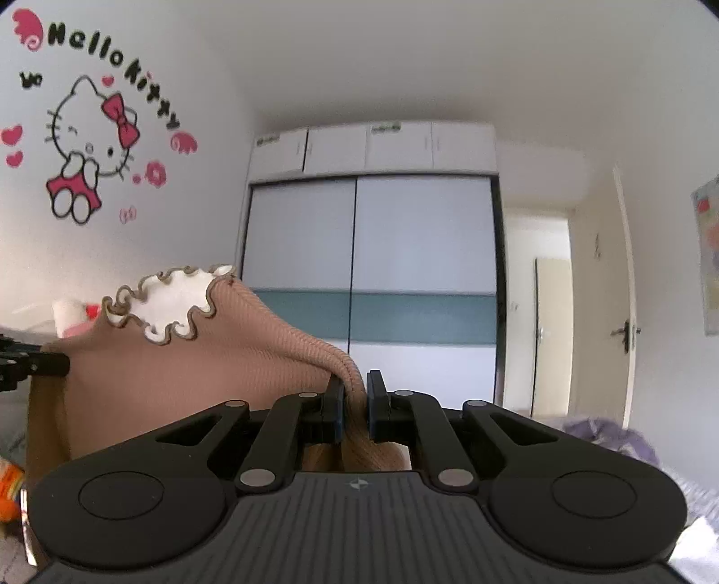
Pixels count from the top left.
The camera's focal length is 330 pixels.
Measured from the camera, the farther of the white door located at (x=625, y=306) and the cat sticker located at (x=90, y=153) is the white door.
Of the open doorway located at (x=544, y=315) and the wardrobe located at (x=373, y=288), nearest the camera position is the wardrobe.
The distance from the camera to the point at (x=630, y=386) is 1.41 meters.
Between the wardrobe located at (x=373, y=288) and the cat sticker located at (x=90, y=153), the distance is 1.68 meters.
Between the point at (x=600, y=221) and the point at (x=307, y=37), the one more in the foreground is the point at (x=307, y=37).
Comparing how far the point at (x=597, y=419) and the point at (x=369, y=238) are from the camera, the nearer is the point at (x=597, y=419).
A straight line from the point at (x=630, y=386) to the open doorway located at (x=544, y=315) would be 2.07 meters long.
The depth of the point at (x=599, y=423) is 0.83 meters.
